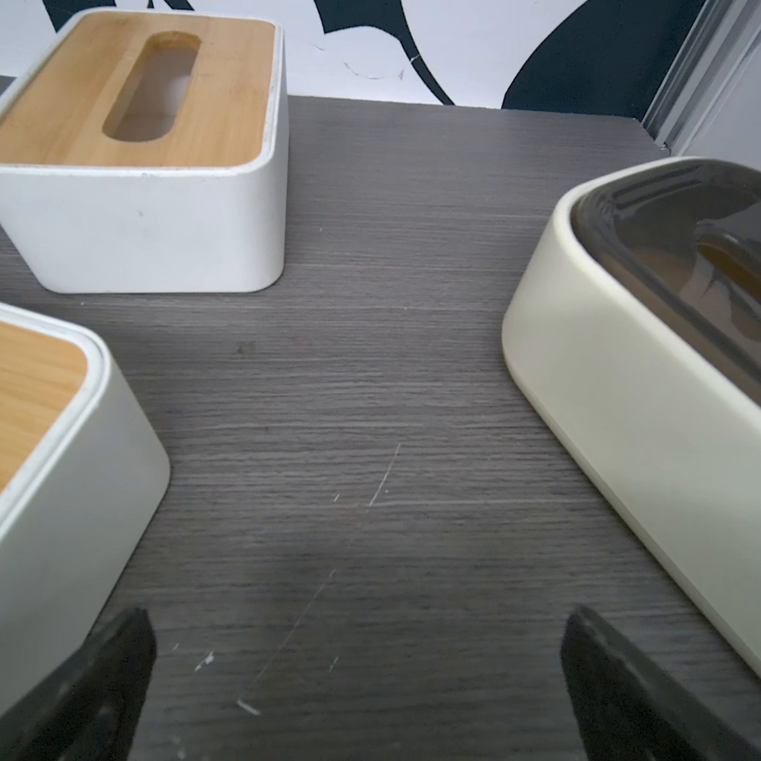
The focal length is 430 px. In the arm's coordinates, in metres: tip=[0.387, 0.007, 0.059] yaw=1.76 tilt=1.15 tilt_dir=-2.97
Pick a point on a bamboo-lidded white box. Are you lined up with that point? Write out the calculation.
Bamboo-lidded white box: at (122, 160)
Spot straight below the gripper: (360, 662)
Error right in the image ≈ -0.099 m
Error up in the image ≈ 0.151 m
Image right, in the arm's axes = (cos(yaw), sin(yaw)) = (cos(1.76), sin(1.76)) = (-0.188, 0.982)
Image up, in the arm's axes = (-sin(yaw), cos(yaw)) = (-0.982, -0.188)
Move = error right × image right + error up × image up = -0.099 × (-0.188, 0.982) + 0.151 × (-0.982, -0.188) = (-0.130, -0.126) m
Target = tip + move = (0.387, 0.007) + (-0.130, -0.126) = (0.257, -0.119) m
Distance to move = √((-0.130)² + (-0.126)²) = 0.181 m
Lined up (within 0.02 m)? 0.181 ≥ 0.02, so no
